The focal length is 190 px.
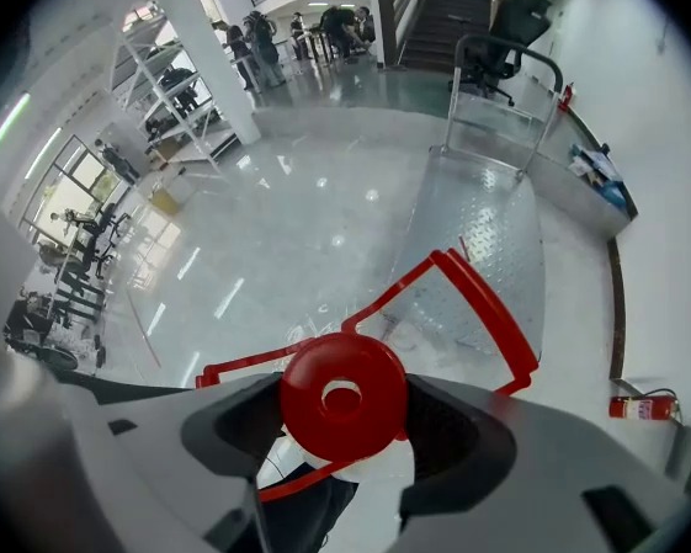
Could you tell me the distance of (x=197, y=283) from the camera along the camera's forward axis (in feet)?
3.635

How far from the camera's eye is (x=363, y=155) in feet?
4.259

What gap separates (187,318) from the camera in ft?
3.321

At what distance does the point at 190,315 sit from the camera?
1015 mm

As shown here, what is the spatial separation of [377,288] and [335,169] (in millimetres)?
974

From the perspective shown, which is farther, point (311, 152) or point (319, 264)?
point (311, 152)

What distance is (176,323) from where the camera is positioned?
1.015 m

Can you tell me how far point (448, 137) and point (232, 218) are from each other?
1557 mm

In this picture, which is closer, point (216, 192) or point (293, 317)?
point (293, 317)

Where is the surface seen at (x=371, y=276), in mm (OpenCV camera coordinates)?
(125, 0, 895)

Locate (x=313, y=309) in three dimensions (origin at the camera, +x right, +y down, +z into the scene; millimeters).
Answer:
(-155, 160, 882)

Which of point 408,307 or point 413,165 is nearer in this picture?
point 408,307

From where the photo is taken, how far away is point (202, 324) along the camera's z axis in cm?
97.0

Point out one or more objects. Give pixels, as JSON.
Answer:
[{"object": "cap", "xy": [343, 395]}]

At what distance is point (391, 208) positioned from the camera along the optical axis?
1.041m

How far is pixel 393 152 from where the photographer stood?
126.3 cm

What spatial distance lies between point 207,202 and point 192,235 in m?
0.390

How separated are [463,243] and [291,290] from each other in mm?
833
